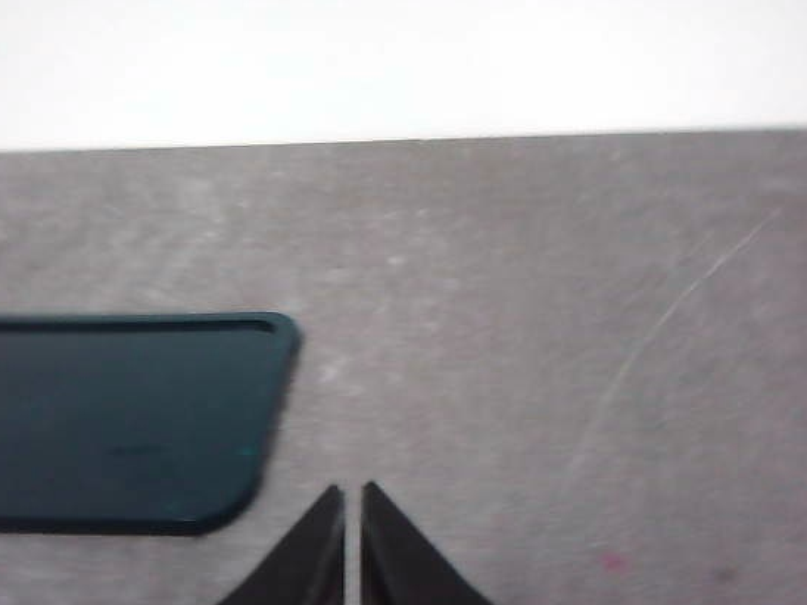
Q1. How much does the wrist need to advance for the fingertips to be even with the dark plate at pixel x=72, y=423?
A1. Around 18.9 cm forward.

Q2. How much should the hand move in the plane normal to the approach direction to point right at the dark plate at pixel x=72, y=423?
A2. Go 13.7 cm to the left and 8.2 cm down.

